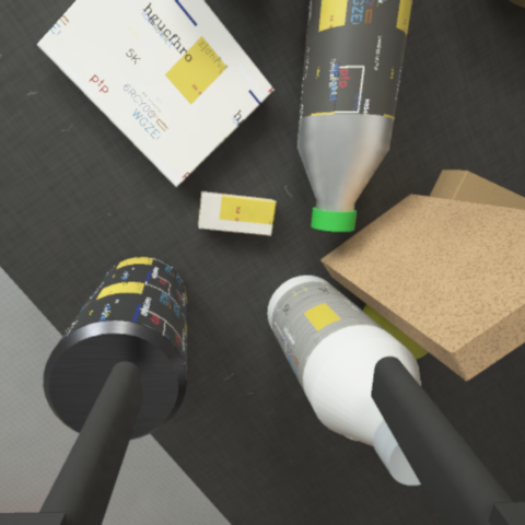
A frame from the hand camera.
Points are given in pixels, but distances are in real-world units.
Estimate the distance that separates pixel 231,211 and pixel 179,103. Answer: Around 7.8 centimeters
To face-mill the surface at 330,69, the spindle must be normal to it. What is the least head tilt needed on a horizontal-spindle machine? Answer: Around 44°
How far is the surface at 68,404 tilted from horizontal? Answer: Around 0°
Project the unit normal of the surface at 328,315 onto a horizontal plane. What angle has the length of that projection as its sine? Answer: Around 90°
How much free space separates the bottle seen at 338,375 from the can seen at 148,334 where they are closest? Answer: Around 6.9 centimeters
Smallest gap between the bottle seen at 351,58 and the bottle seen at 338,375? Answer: Around 4.6 centimeters
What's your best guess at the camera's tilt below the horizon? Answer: Around 70°
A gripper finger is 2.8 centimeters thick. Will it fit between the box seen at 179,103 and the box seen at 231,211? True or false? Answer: False
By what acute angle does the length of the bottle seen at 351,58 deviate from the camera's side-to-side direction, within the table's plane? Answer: Around 86°
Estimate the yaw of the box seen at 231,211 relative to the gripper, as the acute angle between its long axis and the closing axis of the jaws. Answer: Around 8°
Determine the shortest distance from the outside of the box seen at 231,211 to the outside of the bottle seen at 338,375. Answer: Around 4.6 centimeters
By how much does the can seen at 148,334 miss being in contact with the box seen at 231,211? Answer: Around 3.8 centimeters
